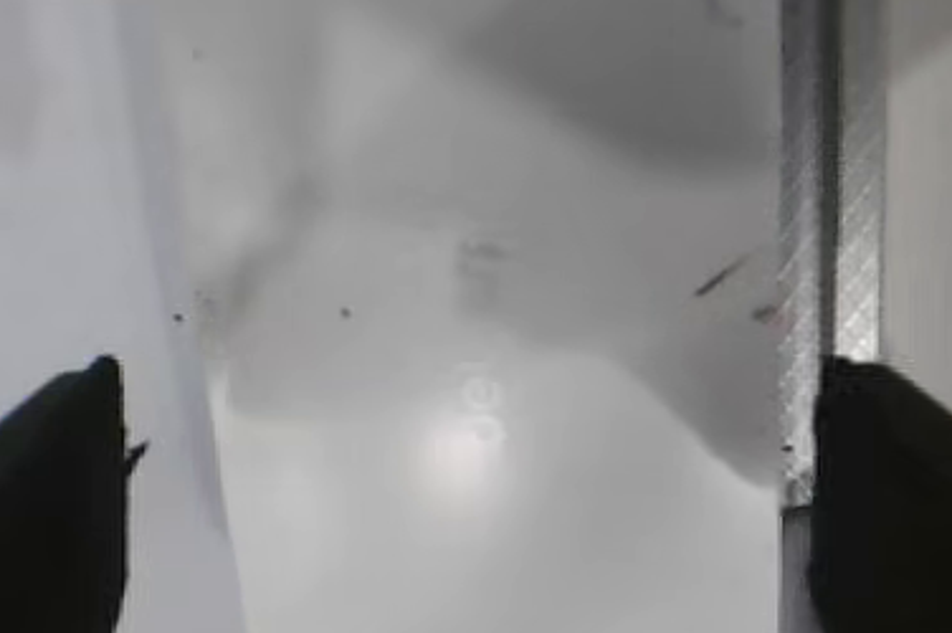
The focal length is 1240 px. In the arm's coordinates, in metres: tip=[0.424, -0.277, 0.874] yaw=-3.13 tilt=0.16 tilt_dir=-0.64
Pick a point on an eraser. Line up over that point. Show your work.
Eraser: pixel (484, 259)
Where the gripper would land: (481, 354)
Offset right in the image ≈ 0.000 m
Offset up in the image ≈ 0.011 m
Image right, in the arm's axes = (cos(yaw), sin(yaw)) = (cos(-3.13), sin(-3.13)) = (-1.000, -0.012)
Image up, in the arm's axes = (-sin(yaw), cos(yaw)) = (0.012, -1.000)
Move = offset right · image right + offset up · image up = 0.000 · (-1.000, -0.012) + 0.011 · (0.012, -1.000) = (0.000, -0.011) m
Target = tip + move = (0.424, -0.277) + (0.000, -0.011) = (0.424, -0.288) m
Length of the move = √(0.000² + (-0.011)²) = 0.011 m
Lined up before moving (within 0.02 m)? 0.011 < 0.02, so yes
